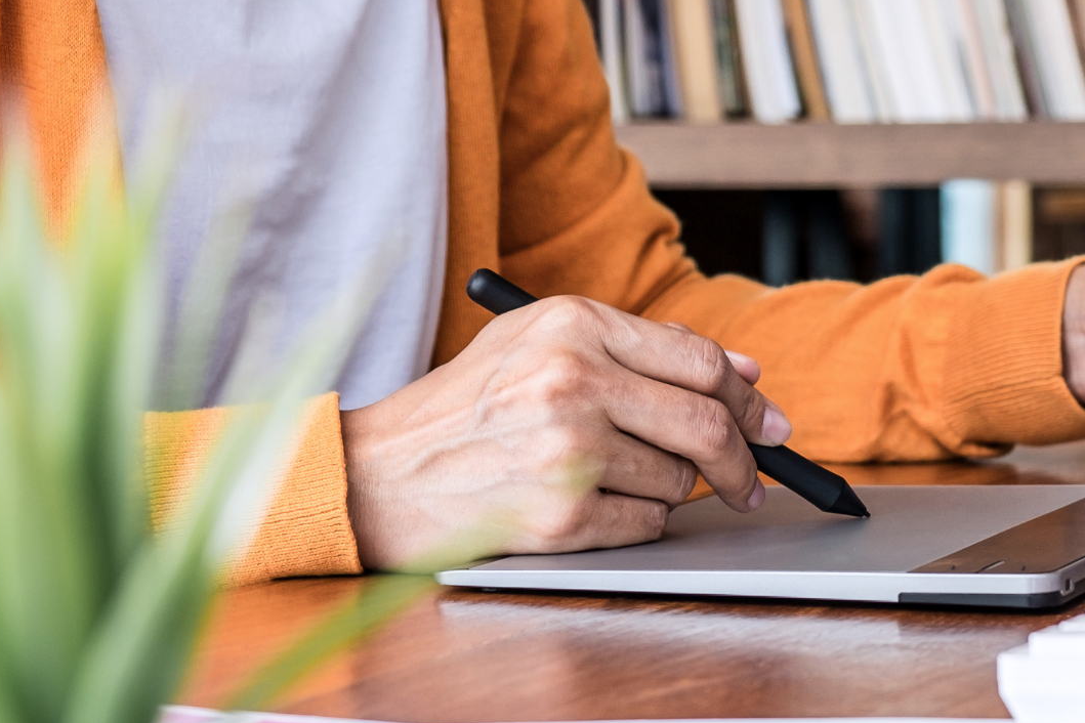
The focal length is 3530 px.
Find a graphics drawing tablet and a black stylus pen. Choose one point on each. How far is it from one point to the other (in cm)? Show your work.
Graphics drawing tablet: at (894, 545), depth: about 108.1 cm
Black stylus pen: at (768, 459), depth: about 116.0 cm
Gap across the image: about 5.2 cm
Depth gap = 116.0 - 108.1 = 7.9 cm
Distance = sqrt(gap across the image^2 + depth gap^2) = sqrt(5.2^2 + 7.9^2) = 9.5 cm
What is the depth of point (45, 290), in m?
0.586
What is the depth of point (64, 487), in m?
0.579
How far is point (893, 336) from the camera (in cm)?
139.7
